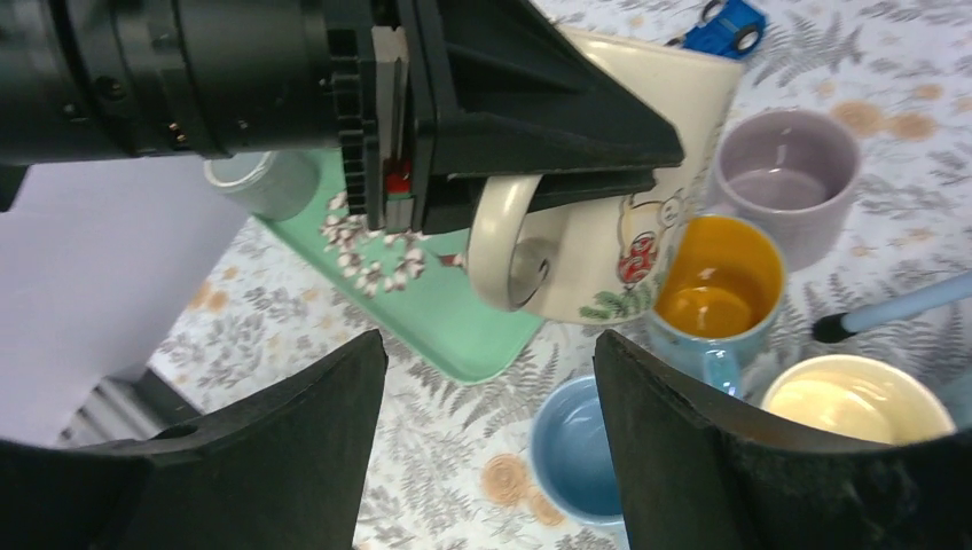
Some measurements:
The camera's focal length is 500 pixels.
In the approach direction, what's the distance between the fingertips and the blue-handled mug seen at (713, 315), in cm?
about 14.6 centimetres
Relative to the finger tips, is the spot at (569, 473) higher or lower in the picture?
lower
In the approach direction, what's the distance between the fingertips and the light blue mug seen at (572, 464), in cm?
about 4.9 centimetres
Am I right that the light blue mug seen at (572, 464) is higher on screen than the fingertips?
no
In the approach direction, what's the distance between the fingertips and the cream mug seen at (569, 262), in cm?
about 4.8 centimetres
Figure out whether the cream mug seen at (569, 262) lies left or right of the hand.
right
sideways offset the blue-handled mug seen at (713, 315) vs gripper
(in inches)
6.9 inches right
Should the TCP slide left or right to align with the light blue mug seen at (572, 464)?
right
